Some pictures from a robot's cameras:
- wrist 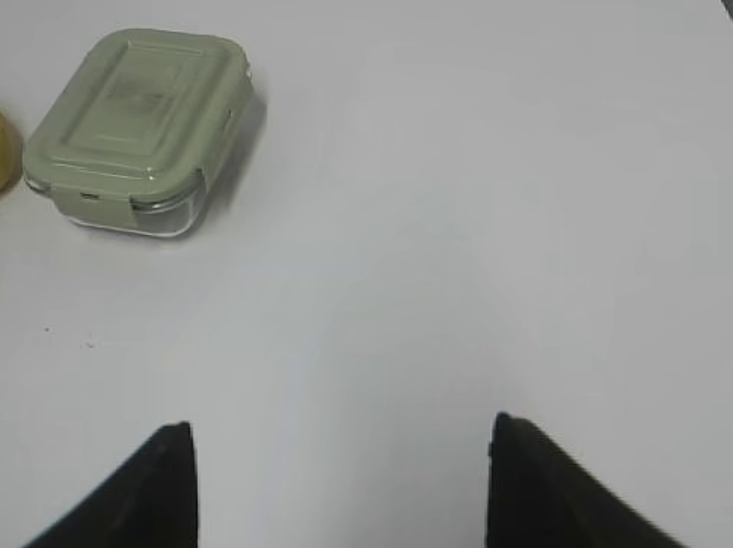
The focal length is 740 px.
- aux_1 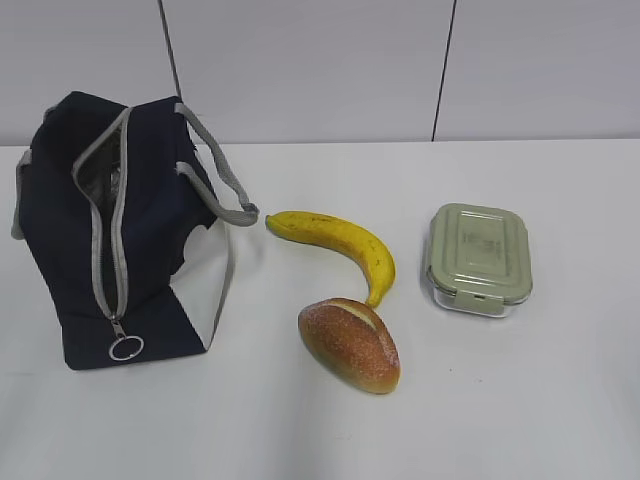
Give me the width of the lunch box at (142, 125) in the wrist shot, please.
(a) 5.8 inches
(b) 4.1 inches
b
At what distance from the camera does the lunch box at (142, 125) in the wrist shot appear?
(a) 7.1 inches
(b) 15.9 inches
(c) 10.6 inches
b
